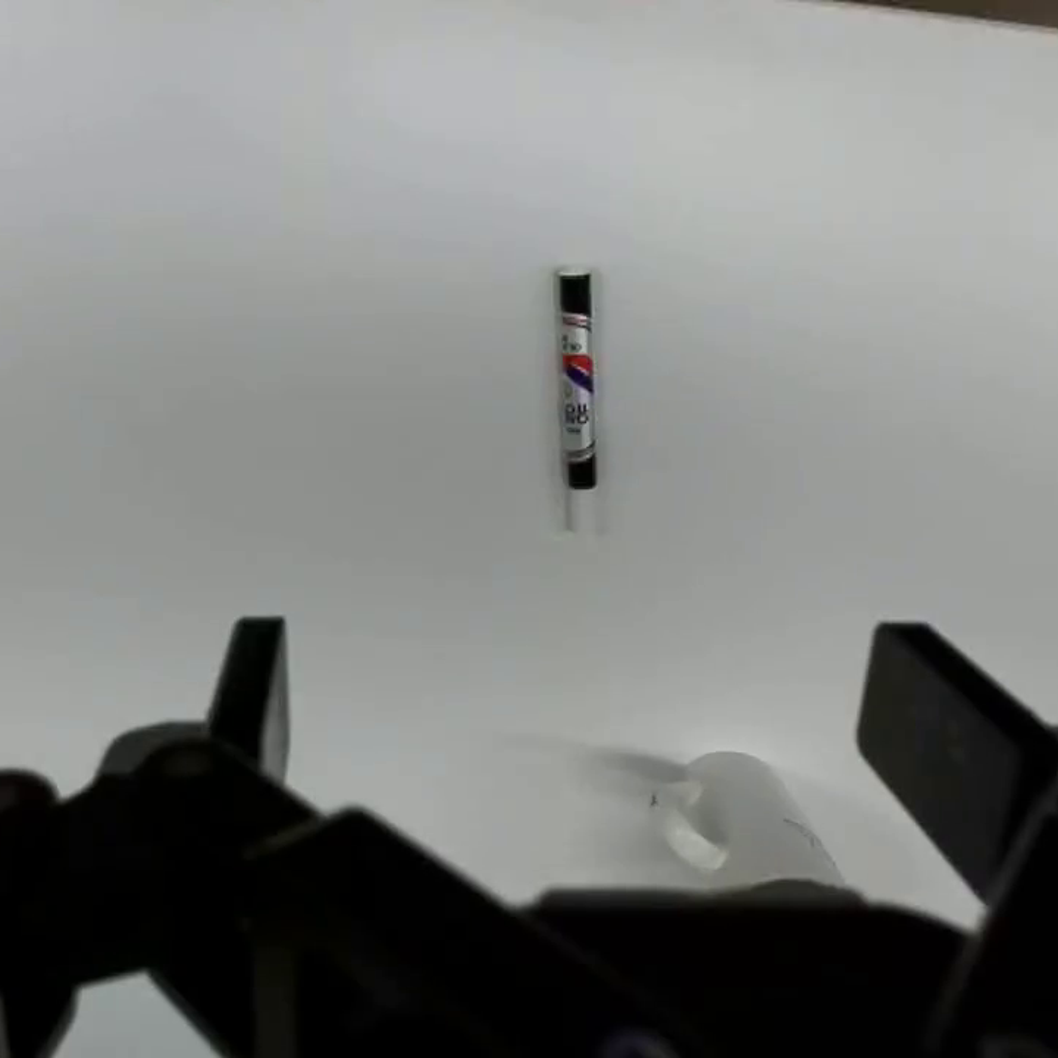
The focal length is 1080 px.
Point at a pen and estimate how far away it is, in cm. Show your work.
Pixel: (573, 281)
Endpoints: (574, 269), (581, 529)
Apparent span = √((581 − 574)² + (529 − 269)²) = 260 px
True span ≈ 14.0 cm
Depth = focal length × true span / apparent span = 1080 × 14.0 / 260 = 58.2 cm
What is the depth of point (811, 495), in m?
0.590
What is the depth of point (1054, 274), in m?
0.543
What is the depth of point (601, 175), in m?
0.539
